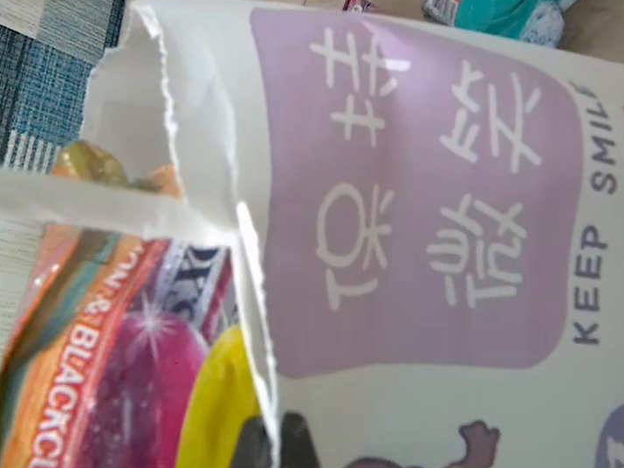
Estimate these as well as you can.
Question: What depth does the camera see the multicolour lemon-and-blackcurrant snack packet seen at column 95, row 421 at (inches)?
Answer: Its depth is about 4.4 in.

Question: Judge whether the surface at column 360, row 450 lies more than 6 in away from the camera.
Answer: no

Question: Estimate depth: the surface at column 490, row 333. Answer in inches.
Answer: Its depth is about 5.1 in.

Question: Depth estimate for the surface at column 216, row 41, please. Answer in inches.
Answer: That's 4.0 in.

Question: I want to know how far the surface at column 579, row 99 is from the camera. Answer in inches.
Answer: Somewhere near 6.1 in.

